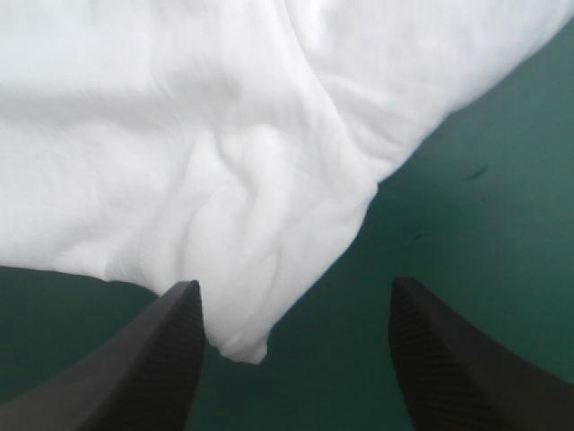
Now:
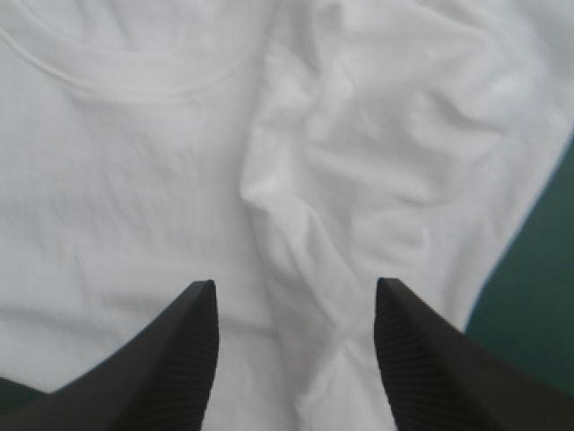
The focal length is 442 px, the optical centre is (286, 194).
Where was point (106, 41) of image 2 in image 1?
out of view
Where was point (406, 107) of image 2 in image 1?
out of view
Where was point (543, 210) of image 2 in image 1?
out of view
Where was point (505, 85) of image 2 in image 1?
out of view
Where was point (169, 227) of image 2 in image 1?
out of view
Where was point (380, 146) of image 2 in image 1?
out of view
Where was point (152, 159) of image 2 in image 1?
out of view
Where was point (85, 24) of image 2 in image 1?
out of view
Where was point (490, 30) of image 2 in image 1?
out of view
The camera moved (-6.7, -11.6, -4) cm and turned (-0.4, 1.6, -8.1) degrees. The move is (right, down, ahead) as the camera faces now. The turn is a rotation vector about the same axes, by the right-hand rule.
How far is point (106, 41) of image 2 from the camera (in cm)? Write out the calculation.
In image 1: out of view, so can't triangulate
Depth by eye ≈ 21.3 cm
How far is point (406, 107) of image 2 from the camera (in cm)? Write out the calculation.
In image 1: out of view, so can't triangulate
Depth by eye ≈ 19.4 cm
